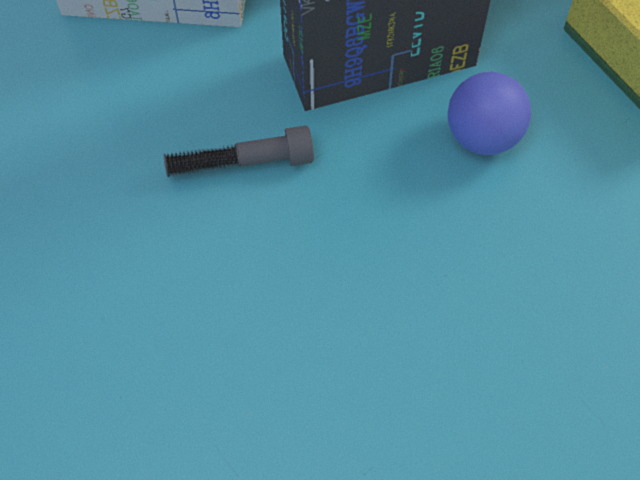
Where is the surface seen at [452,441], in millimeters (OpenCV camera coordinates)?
(56, 85, 409)

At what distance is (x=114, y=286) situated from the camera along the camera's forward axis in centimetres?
44.4

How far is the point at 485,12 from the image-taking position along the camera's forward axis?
46.6 centimetres

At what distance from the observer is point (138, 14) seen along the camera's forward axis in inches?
20.20

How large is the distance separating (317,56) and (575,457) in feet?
0.70

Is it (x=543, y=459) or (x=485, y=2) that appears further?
(x=485, y=2)

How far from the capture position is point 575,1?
49.2cm

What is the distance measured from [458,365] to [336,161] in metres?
0.12

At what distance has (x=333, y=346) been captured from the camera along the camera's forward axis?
0.43m

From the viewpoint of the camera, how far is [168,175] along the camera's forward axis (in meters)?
0.46

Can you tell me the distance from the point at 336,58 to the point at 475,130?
75 mm

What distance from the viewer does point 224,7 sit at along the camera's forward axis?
0.50 metres

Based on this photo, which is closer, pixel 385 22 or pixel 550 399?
pixel 550 399

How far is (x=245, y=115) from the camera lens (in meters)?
0.49

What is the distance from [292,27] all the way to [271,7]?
0.237 ft

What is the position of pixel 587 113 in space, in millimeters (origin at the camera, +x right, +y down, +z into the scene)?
(136, -64, 489)

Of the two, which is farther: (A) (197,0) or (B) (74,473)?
(A) (197,0)
